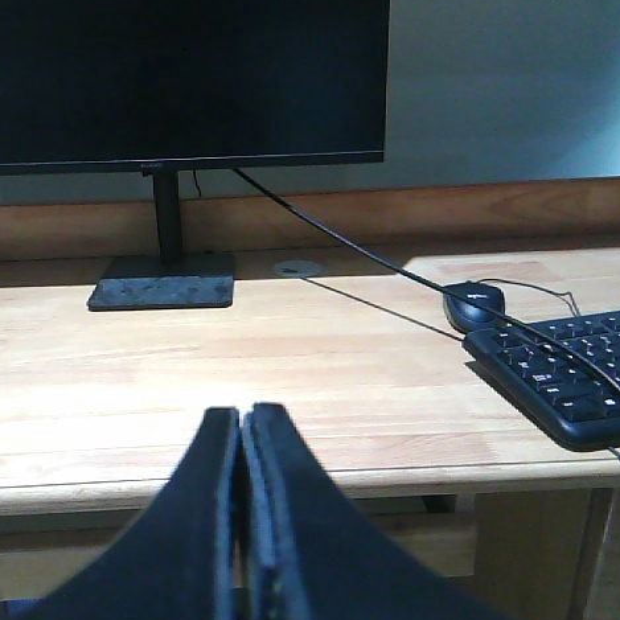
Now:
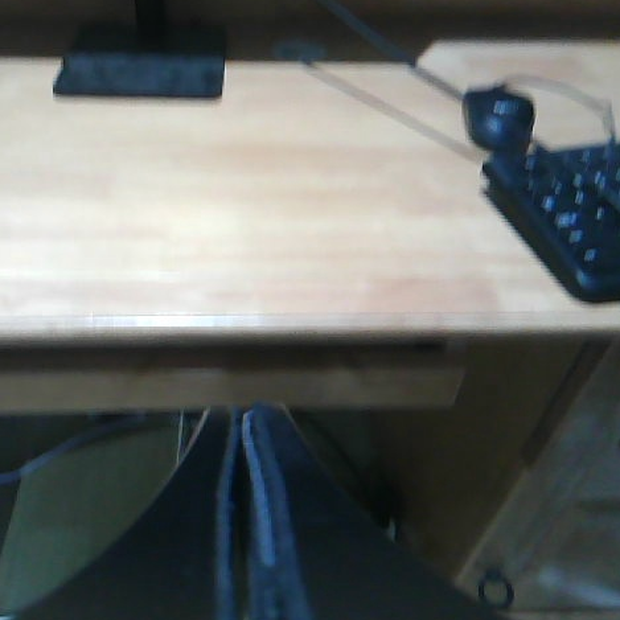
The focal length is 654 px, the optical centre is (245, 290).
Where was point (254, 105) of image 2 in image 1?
[260, 308]
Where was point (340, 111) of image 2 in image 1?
[336, 310]
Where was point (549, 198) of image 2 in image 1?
[524, 360]
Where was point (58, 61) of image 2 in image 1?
[93, 284]
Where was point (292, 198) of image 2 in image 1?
[298, 377]
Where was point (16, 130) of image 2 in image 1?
[54, 337]
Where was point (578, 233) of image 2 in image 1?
[555, 386]
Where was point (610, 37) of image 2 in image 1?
[566, 247]
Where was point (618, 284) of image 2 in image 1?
[600, 431]
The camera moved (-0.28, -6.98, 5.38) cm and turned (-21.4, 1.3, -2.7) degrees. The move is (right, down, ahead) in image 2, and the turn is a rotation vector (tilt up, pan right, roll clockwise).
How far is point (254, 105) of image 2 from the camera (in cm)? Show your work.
In image 1: (260, 308)
Lens distortion: small
Corrected for the turn = (260, 308) rotated by (21.4, -1.3, 2.7) degrees = (251, 55)
Shift in y = 55 − 105 = -50 px
Pixels from centre = 55 − 290 = -235 px
Depth = (focal length × move down − pixels from centre × move ahead) ÷ shift = (654 × (-6.98) − (-235) × 5.38) ÷ (-50) = (-4564.92 − (-1264.3)) ÷ (-50) = -3300.62 ÷ (-50) = 66.0 cm
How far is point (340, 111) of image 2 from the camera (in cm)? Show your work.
In image 1: (336, 310)
Lens distortion: small
Corrected for the turn = (336, 310) rotated by (21.4, -1.3, 2.7) degrees = (331, 61)
Shift in y = 61 − 111 = -50 px
Pixels from centre = 61 − 290 = -229 px
Depth = (focal length × move down − pixels from centre × move ahead) ÷ shift = (654 × (-6.98) − (-229) × 5.38) ÷ (-50) = (-4564.92 − (-1232.02)) ÷ (-50) = -3332.9 ÷ (-50) = 66.7 cm
